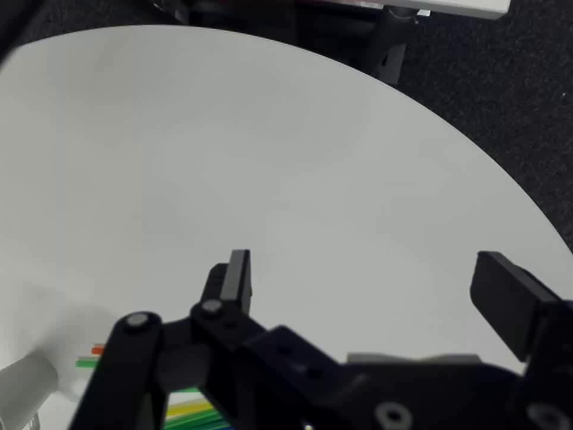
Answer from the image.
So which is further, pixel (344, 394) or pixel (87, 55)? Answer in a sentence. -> Pixel (87, 55) is the more distant one.
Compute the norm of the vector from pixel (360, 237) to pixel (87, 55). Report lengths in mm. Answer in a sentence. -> That's roughly 383 millimetres.
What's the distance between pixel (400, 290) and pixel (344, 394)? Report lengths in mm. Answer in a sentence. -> That's roughly 433 millimetres.
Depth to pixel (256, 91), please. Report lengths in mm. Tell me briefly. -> Somewhere near 461 millimetres.
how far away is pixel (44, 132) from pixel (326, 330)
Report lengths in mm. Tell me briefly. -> 423 millimetres or so.
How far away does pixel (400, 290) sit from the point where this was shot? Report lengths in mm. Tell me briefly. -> About 488 millimetres from the camera.
